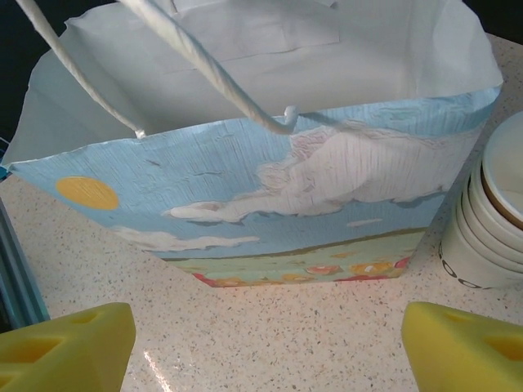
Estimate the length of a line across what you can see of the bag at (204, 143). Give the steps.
Physical size ≈ 20.7 cm
Opposite edges: (11, 143), (474, 143)
Size in pixels = 474 − 11 = 463 px
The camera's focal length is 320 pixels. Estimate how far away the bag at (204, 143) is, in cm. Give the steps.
Distance from the camera = focal length × physical size / size in pixels = 320 × 20.7 / 463 = 14.3 cm
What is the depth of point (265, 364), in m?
0.33
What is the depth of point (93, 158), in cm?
14.7
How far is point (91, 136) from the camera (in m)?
0.20
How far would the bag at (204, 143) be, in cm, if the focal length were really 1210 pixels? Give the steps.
Distance from the camera = focal length × physical size / size in pixels = 1210 × 20.7 / 463 = 54.1 cm
